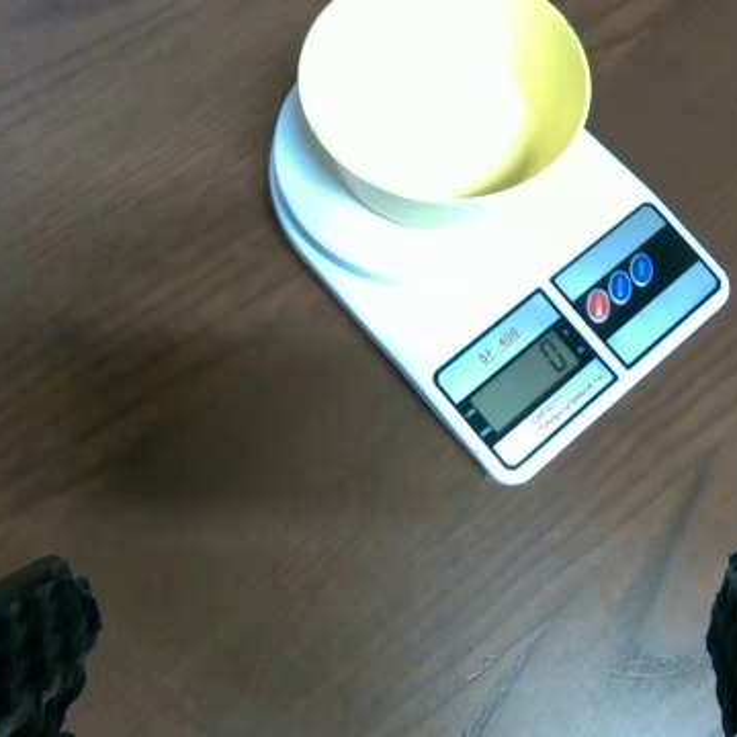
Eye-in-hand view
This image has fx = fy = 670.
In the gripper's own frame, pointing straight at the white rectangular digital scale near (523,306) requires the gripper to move down.
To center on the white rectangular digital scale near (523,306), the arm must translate right.
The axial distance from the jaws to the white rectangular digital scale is 21.7 cm.
